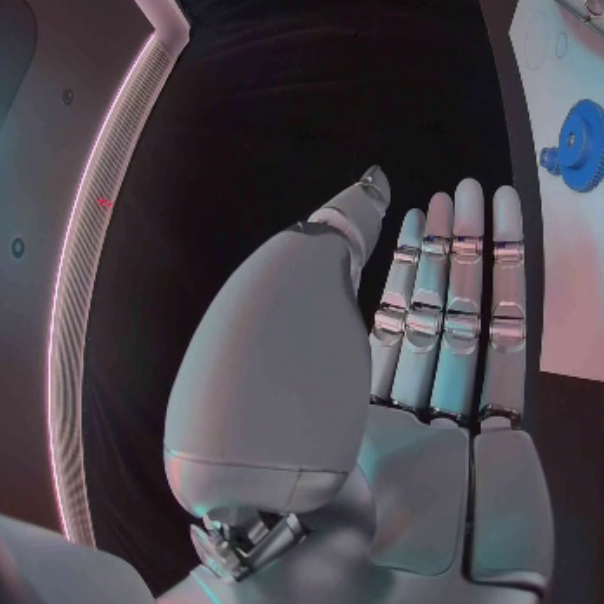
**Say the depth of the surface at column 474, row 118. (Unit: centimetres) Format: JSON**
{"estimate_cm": 53.9}

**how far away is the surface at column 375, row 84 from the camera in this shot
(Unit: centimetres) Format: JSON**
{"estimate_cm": 65.9}

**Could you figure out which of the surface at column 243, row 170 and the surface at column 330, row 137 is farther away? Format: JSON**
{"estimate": "surface at column 243, row 170"}

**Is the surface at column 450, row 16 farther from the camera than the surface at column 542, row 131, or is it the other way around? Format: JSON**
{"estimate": "surface at column 450, row 16"}

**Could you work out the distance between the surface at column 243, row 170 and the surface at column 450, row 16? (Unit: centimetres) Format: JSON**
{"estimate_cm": 101.4}

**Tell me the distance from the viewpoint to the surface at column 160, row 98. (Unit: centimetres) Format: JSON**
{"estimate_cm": 108.3}

